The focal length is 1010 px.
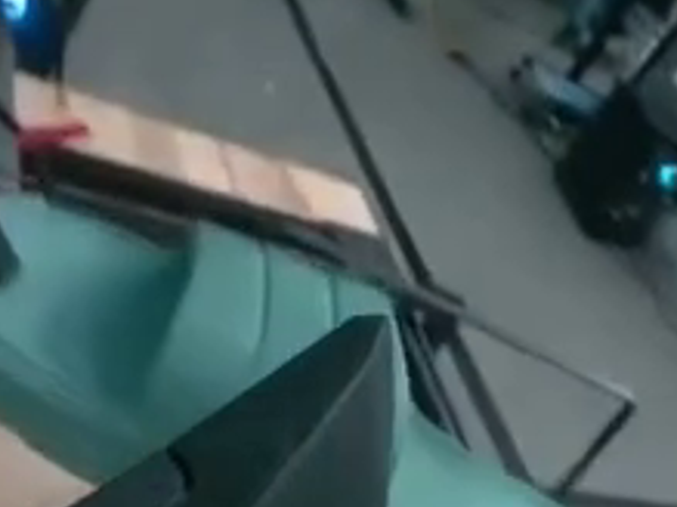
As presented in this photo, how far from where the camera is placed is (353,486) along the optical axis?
92mm

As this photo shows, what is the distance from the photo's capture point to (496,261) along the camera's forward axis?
3108 millimetres

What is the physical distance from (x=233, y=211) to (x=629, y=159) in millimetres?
3092

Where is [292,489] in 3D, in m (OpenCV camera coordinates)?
(-0.003, 0.017, 0.077)

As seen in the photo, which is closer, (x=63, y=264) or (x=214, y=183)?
(x=63, y=264)

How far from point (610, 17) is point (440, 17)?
0.876 m

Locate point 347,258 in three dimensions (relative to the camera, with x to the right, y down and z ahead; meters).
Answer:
(0.010, 0.003, 0.809)

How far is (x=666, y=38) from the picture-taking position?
3.889 metres

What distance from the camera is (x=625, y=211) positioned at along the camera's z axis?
11.997 ft

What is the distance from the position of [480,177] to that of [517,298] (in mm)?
724

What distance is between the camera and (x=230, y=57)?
10.891 ft

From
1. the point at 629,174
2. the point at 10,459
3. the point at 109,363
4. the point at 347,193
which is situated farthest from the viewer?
the point at 629,174

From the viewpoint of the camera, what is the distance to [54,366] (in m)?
0.280

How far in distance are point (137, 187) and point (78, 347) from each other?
1.511 ft

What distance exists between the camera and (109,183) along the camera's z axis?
726 mm

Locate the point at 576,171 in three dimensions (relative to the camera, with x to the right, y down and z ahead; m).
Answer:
(0.929, -0.319, 3.848)

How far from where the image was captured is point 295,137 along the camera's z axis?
3087 millimetres

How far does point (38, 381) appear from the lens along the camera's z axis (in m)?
0.275

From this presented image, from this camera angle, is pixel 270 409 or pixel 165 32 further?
pixel 165 32

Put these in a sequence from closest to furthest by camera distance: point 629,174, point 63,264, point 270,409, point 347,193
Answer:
point 270,409
point 63,264
point 347,193
point 629,174

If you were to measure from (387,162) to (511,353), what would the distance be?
853 mm

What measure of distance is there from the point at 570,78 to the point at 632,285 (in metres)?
1.415

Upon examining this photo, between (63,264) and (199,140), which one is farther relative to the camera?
(199,140)
